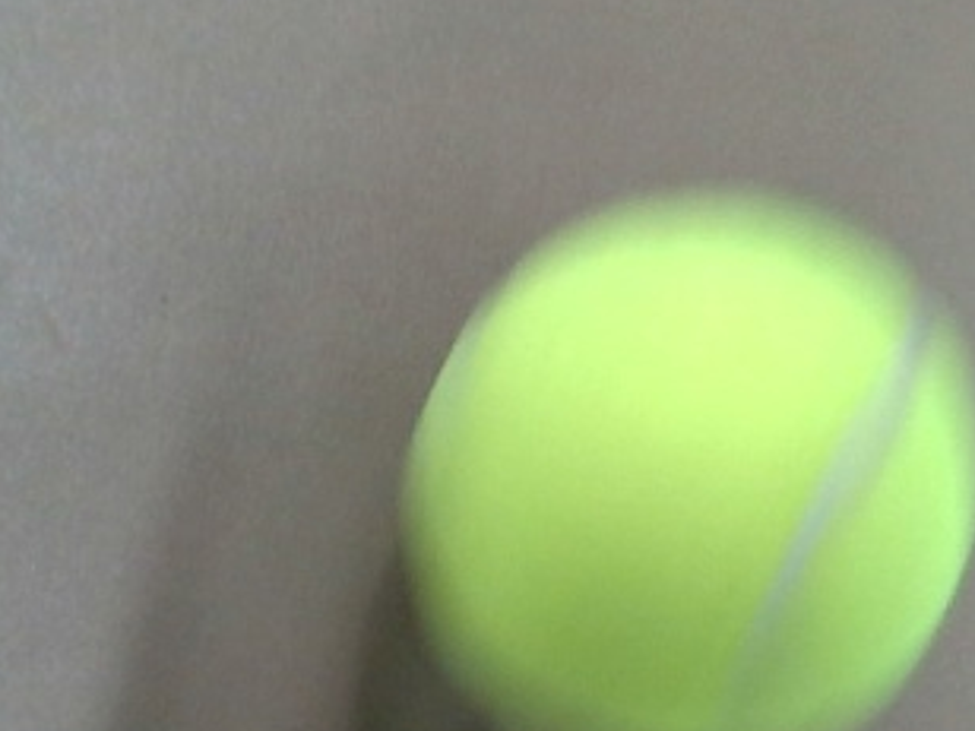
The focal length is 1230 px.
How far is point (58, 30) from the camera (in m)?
0.16
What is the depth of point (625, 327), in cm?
12.7
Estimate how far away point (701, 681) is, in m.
0.13
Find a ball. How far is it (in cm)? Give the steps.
Pixel: (698, 492)
Edge pixels: (443, 364), (944, 614)
Apparent span = √((944 − 443)² + (614 − 364)²) = 560 px
Actual span ≈ 6.0 cm
Depth = focal length × actual span / apparent span = 1230 × 6.0 / 560 = 13.2 cm
